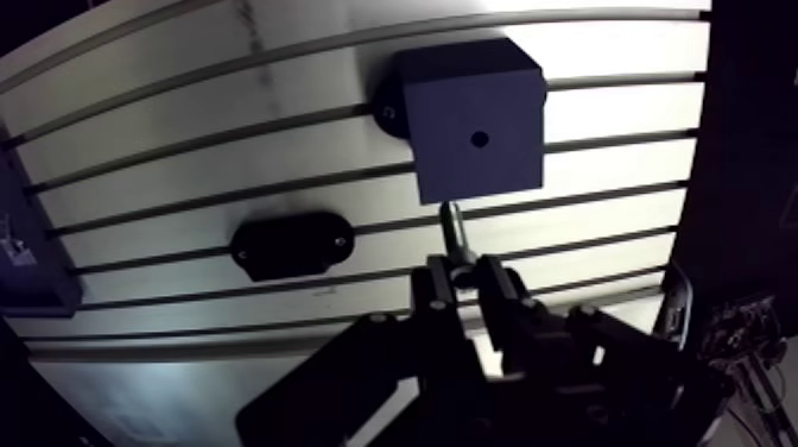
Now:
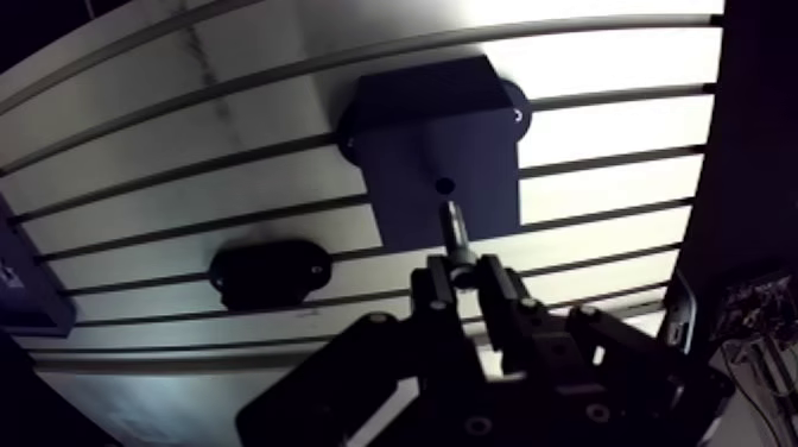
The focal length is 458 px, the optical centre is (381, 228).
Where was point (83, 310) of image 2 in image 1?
[91, 291]
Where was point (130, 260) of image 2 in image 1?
[148, 234]
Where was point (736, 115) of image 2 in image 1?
[720, 137]
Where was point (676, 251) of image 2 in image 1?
[672, 235]
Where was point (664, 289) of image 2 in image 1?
[662, 273]
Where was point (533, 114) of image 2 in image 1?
[548, 93]
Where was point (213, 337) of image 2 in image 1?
[224, 319]
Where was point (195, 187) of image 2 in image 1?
[228, 154]
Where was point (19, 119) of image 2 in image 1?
[53, 81]
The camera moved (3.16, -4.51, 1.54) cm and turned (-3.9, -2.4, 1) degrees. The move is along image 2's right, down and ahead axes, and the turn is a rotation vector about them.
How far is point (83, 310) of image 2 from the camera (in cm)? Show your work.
In image 1: (91, 291)
Lens distortion: too large to triangulate
Estimated depth ≈ 40.8 cm
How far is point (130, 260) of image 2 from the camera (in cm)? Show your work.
In image 1: (148, 234)
Lens distortion: too large to triangulate
Estimated depth ≈ 35.5 cm
